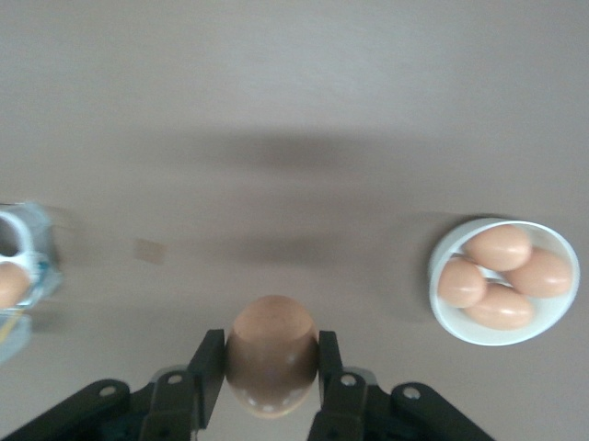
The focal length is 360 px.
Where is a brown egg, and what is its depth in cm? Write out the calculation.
Position in the image: (273, 372)
Endpoints: (268, 417), (276, 295)
Span in pixels = √((276 - 268)² + (417 - 295)²) = 122 px
True span ≈ 5.1 cm
Distance = focal length × true span / span in pixels = 360 × 5.1 / 122 = 15.0 cm
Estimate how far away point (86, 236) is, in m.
0.351
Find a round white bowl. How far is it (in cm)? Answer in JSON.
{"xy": [448, 317], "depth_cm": 31.9}
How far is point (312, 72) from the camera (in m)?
0.297
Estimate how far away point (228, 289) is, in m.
0.364
